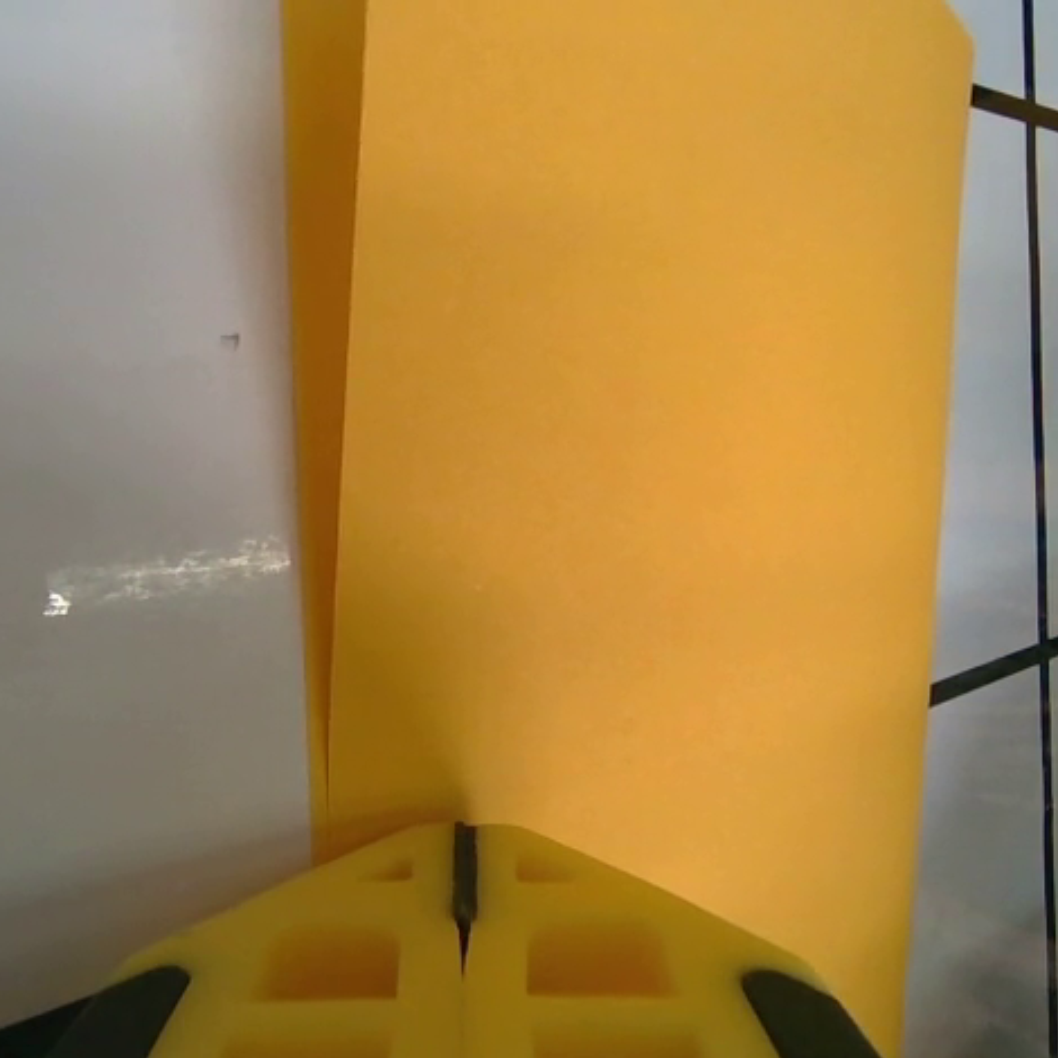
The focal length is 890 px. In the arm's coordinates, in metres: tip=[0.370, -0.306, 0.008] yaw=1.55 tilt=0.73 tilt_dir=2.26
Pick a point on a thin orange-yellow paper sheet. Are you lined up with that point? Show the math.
Thin orange-yellow paper sheet: pixel (647, 320)
Spot straight below the gripper: (448, 861)
Offset right in the picture ~ 0.027 m
Offset up in the picture ~ 0.062 m
Picture right, in the arm's axes = (cos(yaw), sin(yaw)) = (cos(1.55), sin(1.55)) = (0.021, 1.000)
Picture up, in the arm's axes = (-sin(yaw), cos(yaw)) = (-1.000, 0.021)
Move = offset right * picture right + offset up * picture up = 0.027 * (0.021, 1.000) + 0.062 * (-1.000, 0.021) = (-0.061, 0.028) m
New position = tip + move = (0.370, -0.306) + (-0.061, 0.028) = (0.309, -0.278) m
Length of the move = sqrt((-0.061)**2 + 0.028**2) = 0.067 m
Lined up (within 0.02 m)? 0.067 >= 0.02, so no
